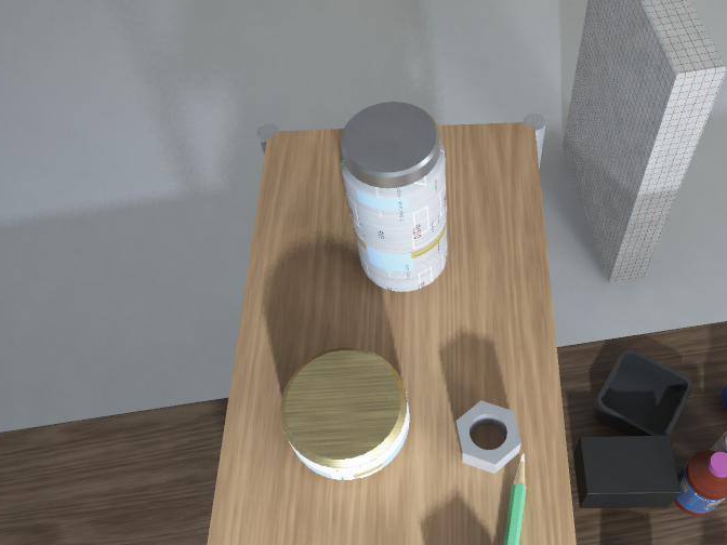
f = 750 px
(1) What distance is the box located at [625, 472] from the camera at, in cm?
Solution: 103.6
(2) If I drew a straight line from the bottle located at [705, 481] to the jar located at [396, 194], how long would it be, in cm?
Solution: 74.3
(3) Work out whether the jar located at [396, 194] or pixel [534, 96] is the more distant one.
Solution: pixel [534, 96]
